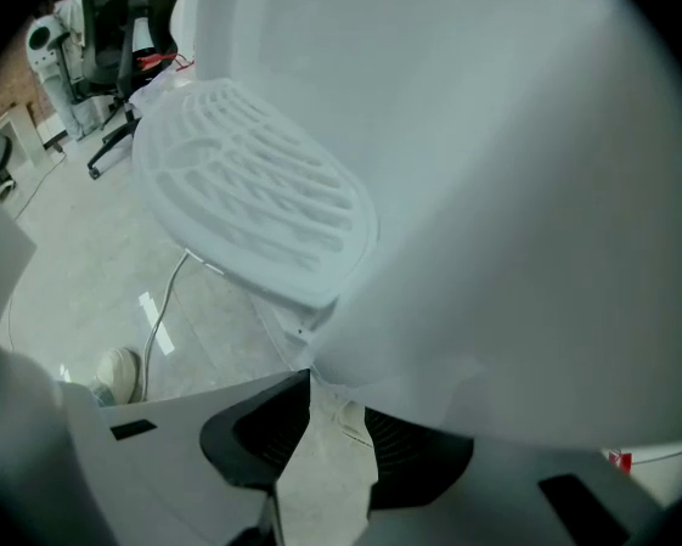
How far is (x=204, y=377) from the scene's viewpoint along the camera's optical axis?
1.107ft

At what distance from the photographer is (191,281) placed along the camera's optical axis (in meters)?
0.429

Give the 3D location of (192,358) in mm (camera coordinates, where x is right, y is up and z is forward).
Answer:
(-365, -205, 349)

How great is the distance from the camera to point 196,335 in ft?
1.234

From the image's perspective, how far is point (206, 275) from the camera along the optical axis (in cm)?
44.7

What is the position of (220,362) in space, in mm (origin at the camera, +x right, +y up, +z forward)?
(-290, -213, 364)

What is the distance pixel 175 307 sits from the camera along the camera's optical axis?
1.270 feet

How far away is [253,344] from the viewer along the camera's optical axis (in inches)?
15.96

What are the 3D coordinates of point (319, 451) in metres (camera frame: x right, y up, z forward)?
(-0.052, -0.424, 0.323)

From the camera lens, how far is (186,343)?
0.360 m

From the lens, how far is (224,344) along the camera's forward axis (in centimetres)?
38.6

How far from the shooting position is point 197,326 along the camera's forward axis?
1.267 feet
